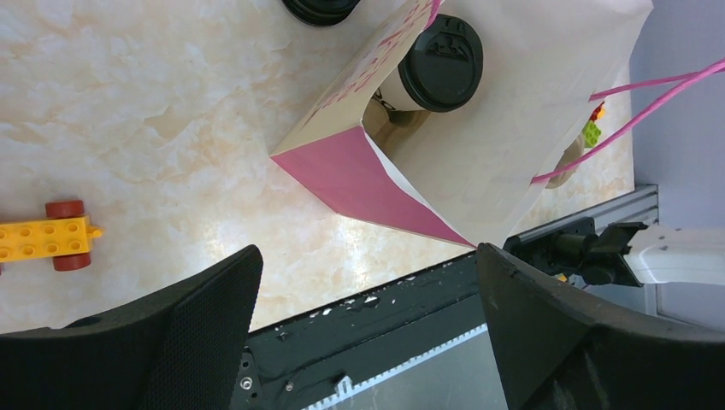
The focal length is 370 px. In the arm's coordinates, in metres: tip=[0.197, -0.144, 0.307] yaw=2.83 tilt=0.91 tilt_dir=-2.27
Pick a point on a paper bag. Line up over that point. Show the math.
Paper bag: at (451, 192)
Going straight down, the gripper lands at: (254, 210)
Offset right in the image ≈ 0.125 m
Offset up in the image ≈ 0.022 m
Image right, in the arm's axes = (cos(yaw), sin(yaw)) = (cos(2.83), sin(2.83)) = (-0.952, 0.307)
Image up, in the arm's axes = (-sin(yaw), cos(yaw)) = (-0.307, -0.952)
Move = offset right × image right + offset up × image up = 0.125 × (-0.952, 0.307) + 0.022 × (-0.307, -0.952) = (-0.126, 0.017) m
Goal = tip + move = (0.197, -0.144) + (-0.126, 0.017) = (0.071, -0.127) m
Distance to move = √((-0.126)² + 0.017²) = 0.127 m
Already lined up (within 0.02 m)? 0.127 ≥ 0.02, so no
